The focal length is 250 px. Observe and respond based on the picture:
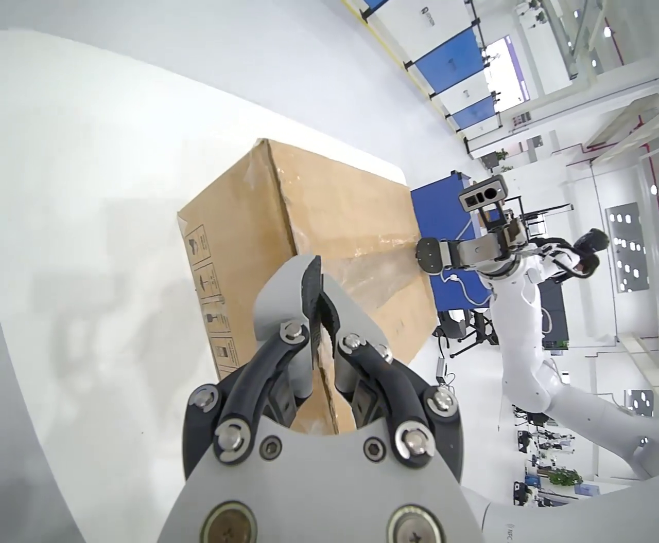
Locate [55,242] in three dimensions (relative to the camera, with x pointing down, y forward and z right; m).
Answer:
(-0.028, 0.191, -0.220)

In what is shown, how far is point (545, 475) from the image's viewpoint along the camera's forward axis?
4.986 metres

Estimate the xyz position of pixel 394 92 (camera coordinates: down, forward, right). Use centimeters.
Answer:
(-241.1, 312.5, 97.6)

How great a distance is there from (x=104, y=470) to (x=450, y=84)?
5.908m

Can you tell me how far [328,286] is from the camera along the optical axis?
0.122 metres

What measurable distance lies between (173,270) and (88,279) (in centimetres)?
7.3

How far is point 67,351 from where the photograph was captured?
0.186m

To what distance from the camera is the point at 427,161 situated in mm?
3677

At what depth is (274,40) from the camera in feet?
4.876

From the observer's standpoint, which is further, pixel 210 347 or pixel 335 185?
pixel 210 347

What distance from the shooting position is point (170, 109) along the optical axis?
0.281 metres

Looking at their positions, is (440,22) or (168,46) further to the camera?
(440,22)

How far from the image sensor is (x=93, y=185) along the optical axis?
0.711 feet

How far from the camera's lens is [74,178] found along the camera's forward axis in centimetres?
20.5

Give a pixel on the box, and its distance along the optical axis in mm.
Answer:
[329,215], 217 mm

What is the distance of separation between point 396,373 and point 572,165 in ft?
25.784

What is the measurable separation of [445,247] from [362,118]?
2.381 metres

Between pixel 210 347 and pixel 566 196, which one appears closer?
pixel 210 347
